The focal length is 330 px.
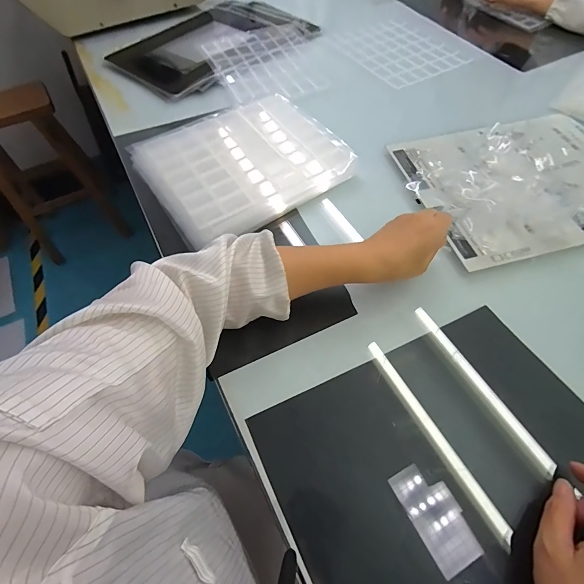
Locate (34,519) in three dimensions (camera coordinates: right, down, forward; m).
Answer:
(-0.103, 0.091, 0.133)

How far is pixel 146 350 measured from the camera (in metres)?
0.244

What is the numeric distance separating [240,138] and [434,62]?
19.70 inches

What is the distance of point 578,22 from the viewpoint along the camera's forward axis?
0.773 meters

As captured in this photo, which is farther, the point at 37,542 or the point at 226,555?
the point at 226,555

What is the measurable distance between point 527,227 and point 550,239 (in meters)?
0.032

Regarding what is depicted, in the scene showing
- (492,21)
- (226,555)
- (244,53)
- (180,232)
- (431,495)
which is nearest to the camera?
(226,555)

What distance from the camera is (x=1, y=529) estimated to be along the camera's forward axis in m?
0.126

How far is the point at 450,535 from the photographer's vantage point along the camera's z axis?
6.332 feet

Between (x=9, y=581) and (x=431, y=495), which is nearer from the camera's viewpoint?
(x=9, y=581)

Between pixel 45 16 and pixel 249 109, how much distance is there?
542 mm

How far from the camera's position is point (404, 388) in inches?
38.54

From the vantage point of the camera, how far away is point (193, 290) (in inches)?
12.10

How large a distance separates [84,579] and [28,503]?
0.042 metres

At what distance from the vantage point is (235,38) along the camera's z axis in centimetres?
77.0

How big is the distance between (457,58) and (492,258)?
1.835ft

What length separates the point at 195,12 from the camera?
86.4cm

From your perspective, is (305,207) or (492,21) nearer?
(305,207)

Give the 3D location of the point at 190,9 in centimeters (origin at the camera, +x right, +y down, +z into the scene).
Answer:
(-25.7, -71.6, 86.7)

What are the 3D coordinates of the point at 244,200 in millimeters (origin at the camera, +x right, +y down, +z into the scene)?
(-65, -128, 469)

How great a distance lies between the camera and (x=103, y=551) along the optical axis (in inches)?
5.94

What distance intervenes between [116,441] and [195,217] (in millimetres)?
340

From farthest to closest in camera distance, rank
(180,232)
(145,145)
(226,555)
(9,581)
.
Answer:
(145,145)
(180,232)
(226,555)
(9,581)
